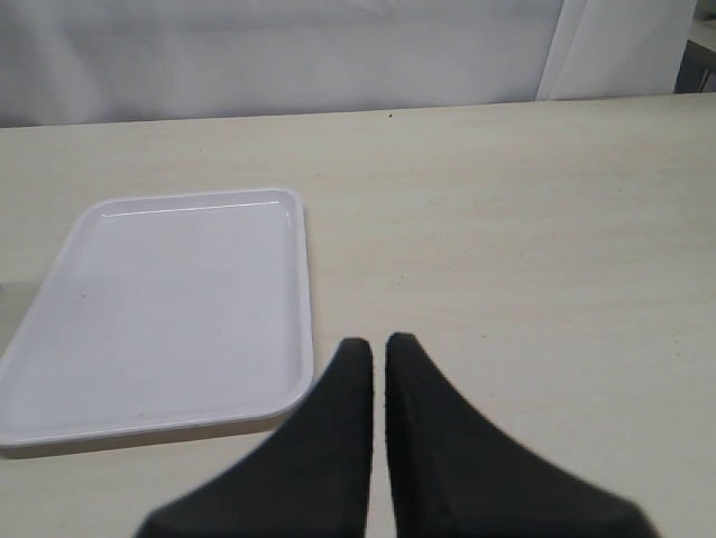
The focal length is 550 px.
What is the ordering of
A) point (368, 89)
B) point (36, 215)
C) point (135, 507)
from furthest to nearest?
point (368, 89), point (36, 215), point (135, 507)

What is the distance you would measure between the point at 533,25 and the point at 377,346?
0.503m

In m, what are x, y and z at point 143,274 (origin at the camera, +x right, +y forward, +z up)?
(-0.170, 0.440, -0.004)

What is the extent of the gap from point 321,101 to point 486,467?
69.4 centimetres

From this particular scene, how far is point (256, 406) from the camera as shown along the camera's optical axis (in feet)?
1.083

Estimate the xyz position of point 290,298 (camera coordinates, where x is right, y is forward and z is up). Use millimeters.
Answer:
(-51, 414, -22)

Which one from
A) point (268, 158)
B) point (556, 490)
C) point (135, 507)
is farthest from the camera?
point (268, 158)

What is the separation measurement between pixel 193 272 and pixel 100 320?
7.6 cm

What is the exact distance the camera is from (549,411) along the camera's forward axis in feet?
1.085

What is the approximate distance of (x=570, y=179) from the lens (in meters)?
0.559

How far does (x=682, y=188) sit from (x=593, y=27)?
0.251 meters

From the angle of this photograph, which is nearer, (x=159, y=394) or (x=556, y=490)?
(x=556, y=490)

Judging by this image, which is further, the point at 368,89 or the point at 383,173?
the point at 368,89

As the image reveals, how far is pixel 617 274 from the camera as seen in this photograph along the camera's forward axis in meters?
0.434

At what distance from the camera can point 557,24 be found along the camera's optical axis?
67.0 cm

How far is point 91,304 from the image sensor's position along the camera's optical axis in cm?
41.0

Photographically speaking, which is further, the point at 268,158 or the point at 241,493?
the point at 268,158

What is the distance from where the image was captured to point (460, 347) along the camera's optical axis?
0.372 m

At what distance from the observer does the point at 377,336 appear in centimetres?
38.2

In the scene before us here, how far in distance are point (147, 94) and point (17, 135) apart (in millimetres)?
161

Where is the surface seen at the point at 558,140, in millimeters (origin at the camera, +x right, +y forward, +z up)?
(230, 635, 147)

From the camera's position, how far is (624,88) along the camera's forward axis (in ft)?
2.390

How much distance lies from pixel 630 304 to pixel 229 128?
49.2cm
